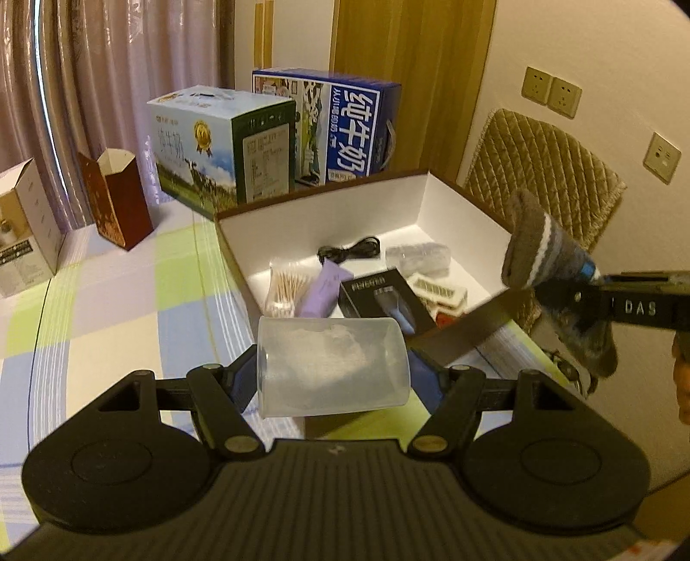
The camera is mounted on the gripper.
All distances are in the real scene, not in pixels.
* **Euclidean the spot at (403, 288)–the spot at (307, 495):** 35.4 centimeters
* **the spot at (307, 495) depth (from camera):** 4.6 centimeters
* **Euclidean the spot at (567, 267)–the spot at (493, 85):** 83.8 centimeters
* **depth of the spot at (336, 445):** 6.0 centimeters
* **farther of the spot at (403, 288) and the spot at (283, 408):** The spot at (403, 288)
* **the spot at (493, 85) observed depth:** 74.5 centimeters
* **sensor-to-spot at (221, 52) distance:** 102.7 centimeters
